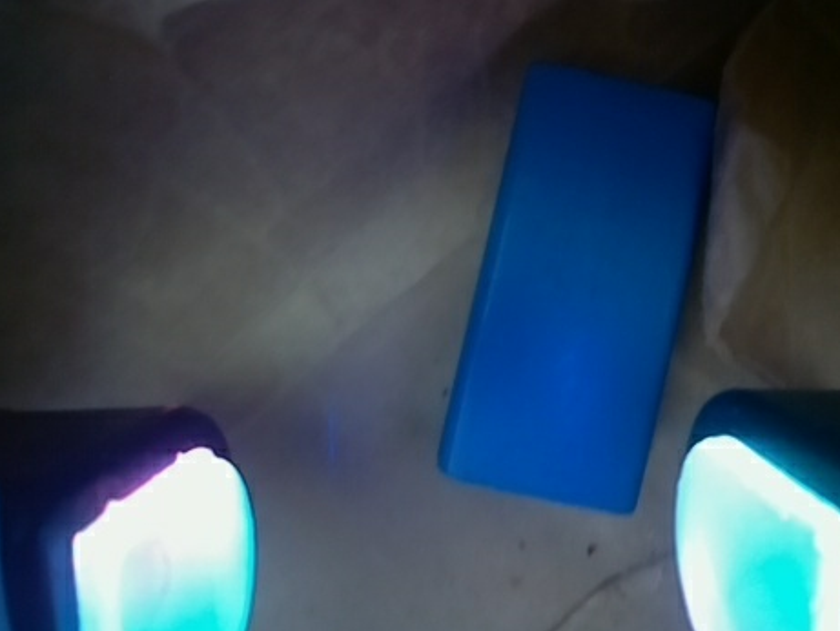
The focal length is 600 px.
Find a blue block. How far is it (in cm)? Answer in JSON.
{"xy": [583, 287], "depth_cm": 8.9}
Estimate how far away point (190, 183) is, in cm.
10.1
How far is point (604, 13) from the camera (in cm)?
10.3
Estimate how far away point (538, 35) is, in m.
0.103
